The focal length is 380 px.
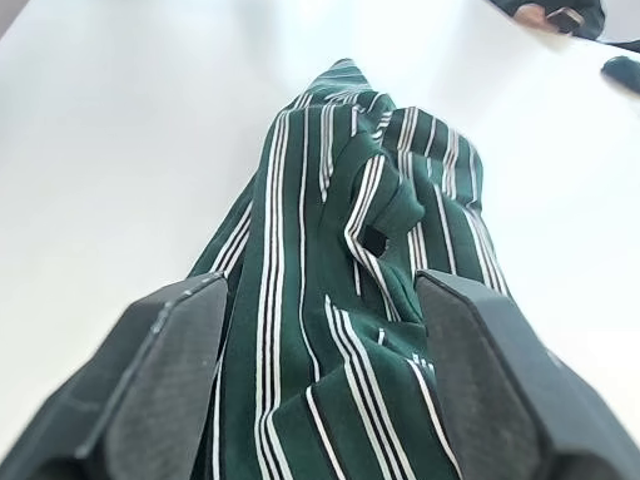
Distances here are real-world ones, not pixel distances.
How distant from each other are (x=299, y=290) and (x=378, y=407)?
6.8 centimetres

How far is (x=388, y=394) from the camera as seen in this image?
0.455 ft

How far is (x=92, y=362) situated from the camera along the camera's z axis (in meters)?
0.06

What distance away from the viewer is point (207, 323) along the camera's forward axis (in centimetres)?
8.6

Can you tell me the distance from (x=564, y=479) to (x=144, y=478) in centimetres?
6.1

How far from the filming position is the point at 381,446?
12.9 centimetres

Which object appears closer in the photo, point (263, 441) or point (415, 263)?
point (263, 441)

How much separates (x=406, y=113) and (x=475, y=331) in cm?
27.1

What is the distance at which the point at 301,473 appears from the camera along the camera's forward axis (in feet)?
0.40

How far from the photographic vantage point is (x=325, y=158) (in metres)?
0.24

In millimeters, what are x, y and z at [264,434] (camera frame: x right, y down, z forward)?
(-20, 69, 130)

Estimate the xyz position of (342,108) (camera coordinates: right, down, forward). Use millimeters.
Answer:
(15, -87, 265)

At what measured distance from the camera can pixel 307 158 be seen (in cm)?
24.6

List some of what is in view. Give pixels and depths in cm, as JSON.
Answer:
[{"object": "T-shirt", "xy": [345, 282], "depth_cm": 19.4}]

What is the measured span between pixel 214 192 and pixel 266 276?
0.09 metres

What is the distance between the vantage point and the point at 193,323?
77 millimetres

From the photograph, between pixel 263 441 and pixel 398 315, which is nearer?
pixel 263 441

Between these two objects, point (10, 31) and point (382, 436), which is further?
point (10, 31)
